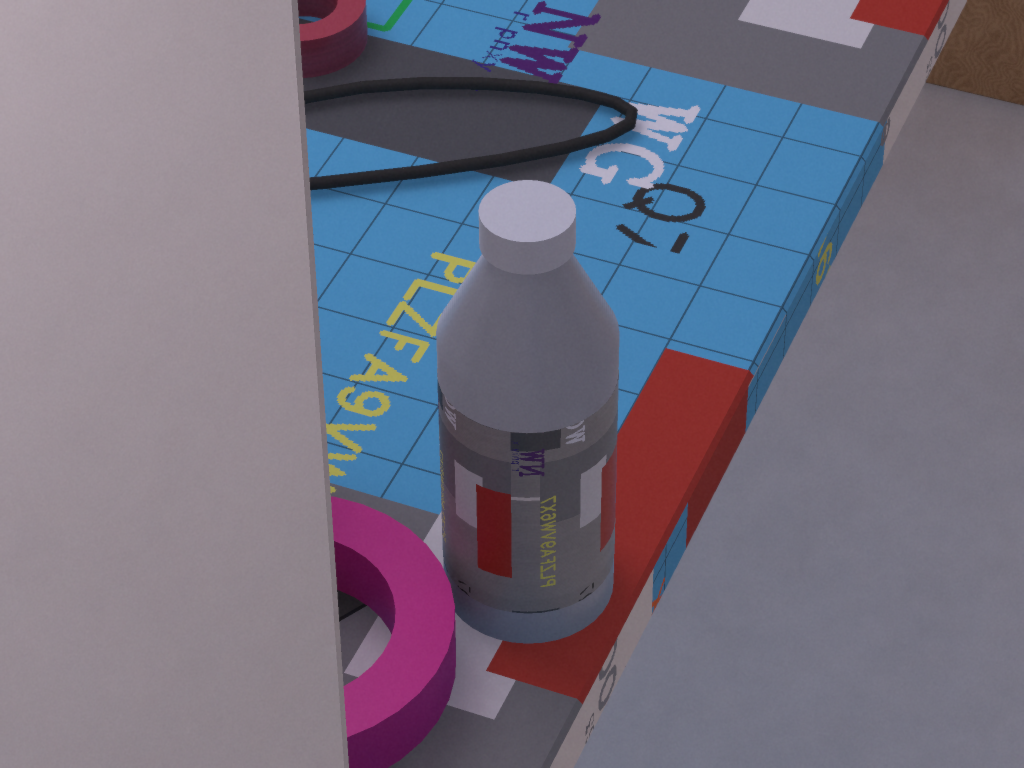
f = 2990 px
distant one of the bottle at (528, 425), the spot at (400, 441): The spot at (400, 441)
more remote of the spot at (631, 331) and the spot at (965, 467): The spot at (965, 467)
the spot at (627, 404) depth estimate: 43.1 inches
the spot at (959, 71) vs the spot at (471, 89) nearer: The spot at (471, 89)
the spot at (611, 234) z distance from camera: 45.9 inches
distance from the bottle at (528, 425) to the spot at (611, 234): 9.4 inches
